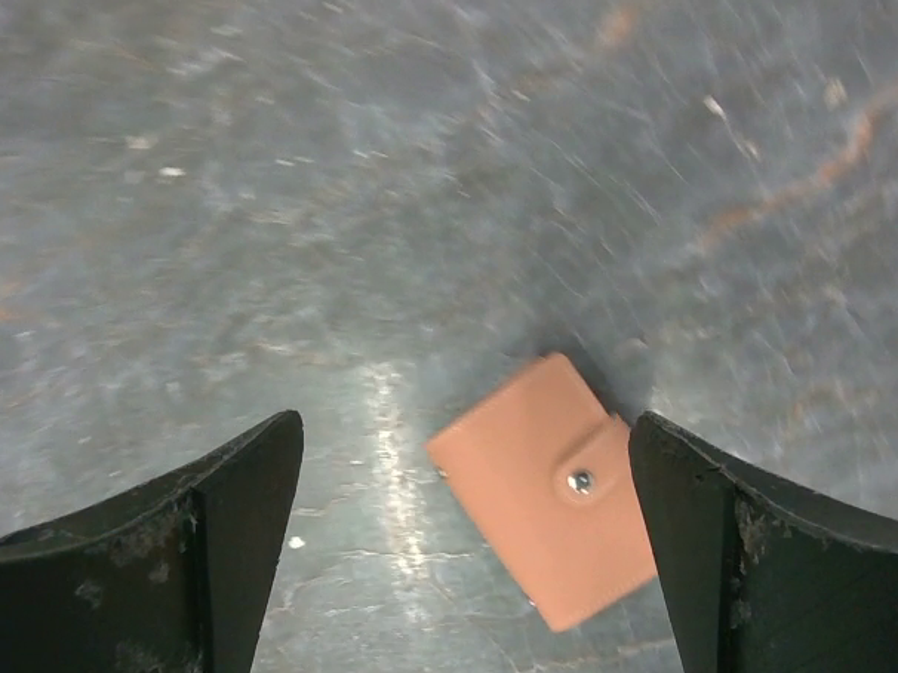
The gap between the jaw tips and the card holder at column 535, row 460 is about 0.11 metres.
